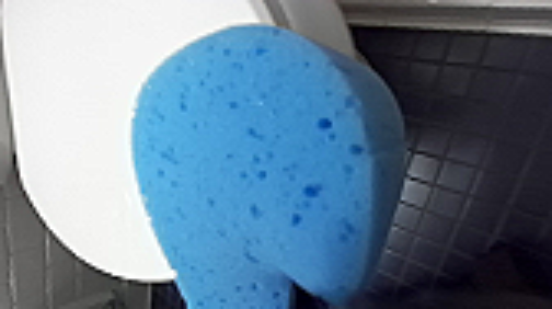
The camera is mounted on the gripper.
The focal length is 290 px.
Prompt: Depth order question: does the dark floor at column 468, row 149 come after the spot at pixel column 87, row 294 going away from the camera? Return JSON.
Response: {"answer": false}

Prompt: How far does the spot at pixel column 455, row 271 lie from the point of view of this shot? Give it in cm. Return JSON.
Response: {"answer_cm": 52.1}

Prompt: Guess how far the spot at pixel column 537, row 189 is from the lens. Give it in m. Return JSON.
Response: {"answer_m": 0.445}

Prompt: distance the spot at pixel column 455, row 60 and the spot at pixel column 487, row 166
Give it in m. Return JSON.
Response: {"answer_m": 0.185}

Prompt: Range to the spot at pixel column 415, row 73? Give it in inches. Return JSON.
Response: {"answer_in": 20.4}

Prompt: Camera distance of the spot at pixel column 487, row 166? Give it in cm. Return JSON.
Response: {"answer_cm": 47.7}

